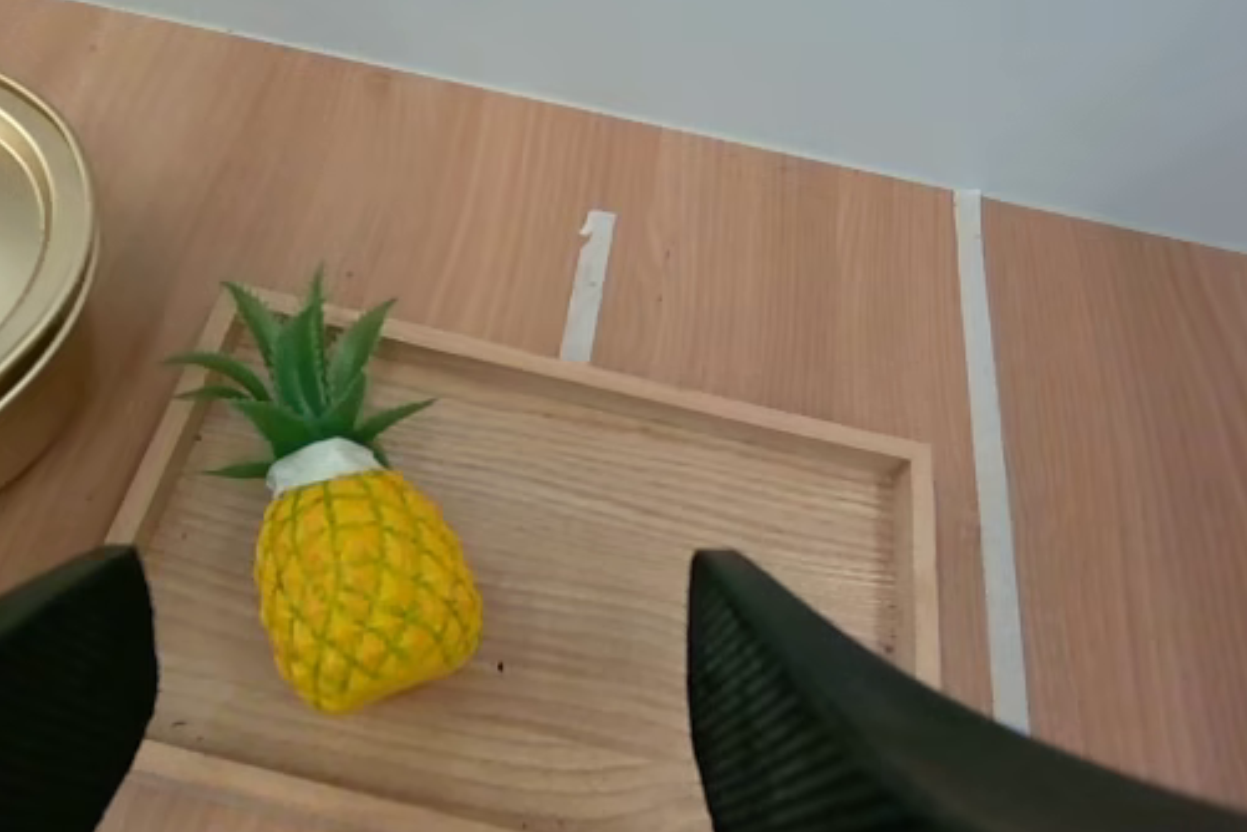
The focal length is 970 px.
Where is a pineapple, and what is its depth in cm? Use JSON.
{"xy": [369, 609], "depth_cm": 25.2}
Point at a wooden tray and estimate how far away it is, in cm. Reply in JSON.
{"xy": [581, 482], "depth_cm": 33.9}
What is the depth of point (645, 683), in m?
0.30
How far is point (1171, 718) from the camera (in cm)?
32.3
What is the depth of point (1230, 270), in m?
0.44
